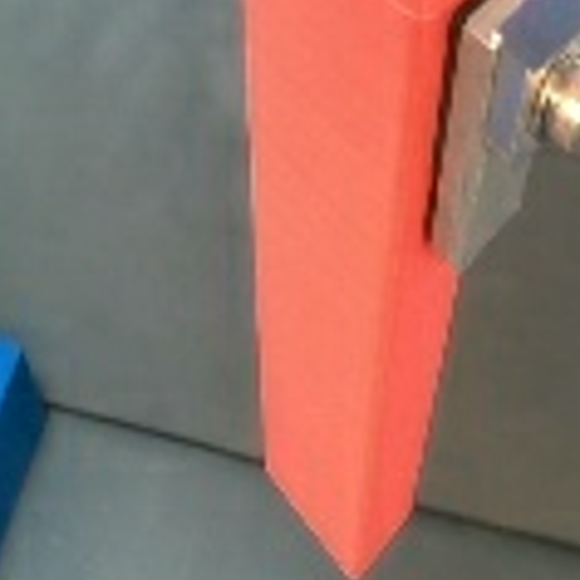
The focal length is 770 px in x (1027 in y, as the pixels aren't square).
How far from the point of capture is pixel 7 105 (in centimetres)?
40.6

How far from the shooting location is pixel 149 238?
1.312 feet

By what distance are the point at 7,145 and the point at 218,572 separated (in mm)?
199

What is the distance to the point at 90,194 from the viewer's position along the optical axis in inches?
15.87

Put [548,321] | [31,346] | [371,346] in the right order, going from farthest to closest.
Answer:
[31,346]
[548,321]
[371,346]

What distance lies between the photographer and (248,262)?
39.2 centimetres

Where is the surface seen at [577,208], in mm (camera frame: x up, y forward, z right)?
(28, 351, 134)

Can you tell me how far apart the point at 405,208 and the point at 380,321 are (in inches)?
0.96

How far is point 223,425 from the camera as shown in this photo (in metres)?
0.41

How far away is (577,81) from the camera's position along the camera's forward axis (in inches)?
4.26

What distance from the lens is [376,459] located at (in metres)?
0.19

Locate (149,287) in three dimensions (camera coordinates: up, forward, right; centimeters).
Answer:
(0.1, 40.3, -7.2)

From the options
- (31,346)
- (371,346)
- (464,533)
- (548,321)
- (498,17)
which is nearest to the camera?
(498,17)

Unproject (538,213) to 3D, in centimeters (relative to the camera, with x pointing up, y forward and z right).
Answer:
(2.7, 35.6, 11.7)

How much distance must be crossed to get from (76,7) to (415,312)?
0.29 meters

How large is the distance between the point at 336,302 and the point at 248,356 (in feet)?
0.79

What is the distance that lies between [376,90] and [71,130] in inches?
12.17

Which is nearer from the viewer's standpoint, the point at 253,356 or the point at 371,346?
the point at 371,346

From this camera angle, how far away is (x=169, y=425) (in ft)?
1.35

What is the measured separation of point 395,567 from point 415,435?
0.20 metres

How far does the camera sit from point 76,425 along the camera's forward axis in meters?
0.43

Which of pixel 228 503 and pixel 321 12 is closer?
pixel 321 12

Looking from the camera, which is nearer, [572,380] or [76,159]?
[572,380]
